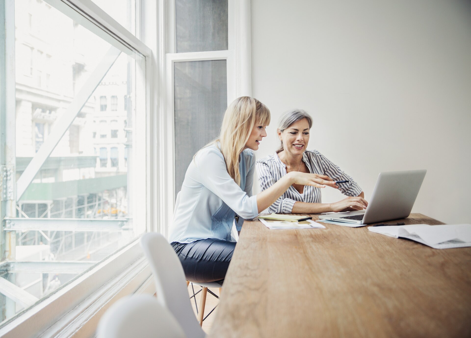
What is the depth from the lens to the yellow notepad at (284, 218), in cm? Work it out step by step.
Opposite edges: (261, 215), (309, 219)
Actual size parallel to the image plane ≈ 24.3 cm
Size in the image = sqrt((309 - 261)^2 + (219 - 215)^2) = 48 px
Focal length ≈ 300 px
Distance from the camera = focal length * actual size / size in the image = 300 * 24.3 / 48 = 151.9 cm
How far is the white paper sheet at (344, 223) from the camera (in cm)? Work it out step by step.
Opposite edges: (315, 220), (363, 226)
Actual size parallel to the image plane ≈ 22.5 cm
Size in the image = sqrt((363 - 315)^2 + (226 - 220)^2) = 48 px
Distance from the camera = focal length * actual size / size in the image = 300 * 22.5 / 48 = 140.6 cm
